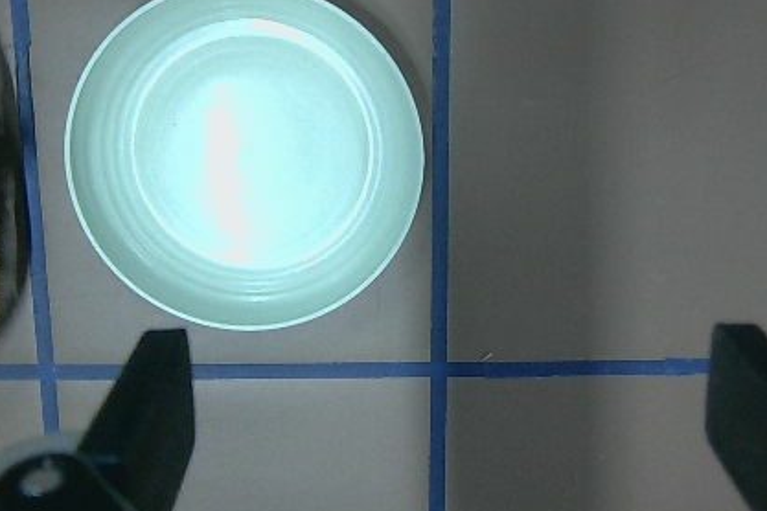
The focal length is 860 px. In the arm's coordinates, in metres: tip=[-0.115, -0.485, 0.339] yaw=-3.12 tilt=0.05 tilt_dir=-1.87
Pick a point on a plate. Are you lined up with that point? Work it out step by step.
Plate: at (247, 142)
Going straight down, the gripper lands at: (411, 118)
Error right in the image: about -0.094 m
Error up in the image: about -0.014 m
Image right, in the arm's axes = (cos(yaw), sin(yaw)) = (cos(-3.12), sin(-3.12)) = (-1.000, -0.022)
Image up, in the arm's axes = (-sin(yaw), cos(yaw)) = (0.022, -1.000)
Move = error right * image right + error up * image up = -0.094 * (-1.000, -0.022) + (-0.014) * (0.022, -1.000) = (0.094, 0.016) m
Target = tip + move = (-0.115, -0.485) + (0.094, 0.016) = (-0.021, -0.469) m
Length of the move = sqrt(0.094^2 + 0.016^2) = 0.095 m
Lined up (within 0.02 m)? 0.095 >= 0.02, so no
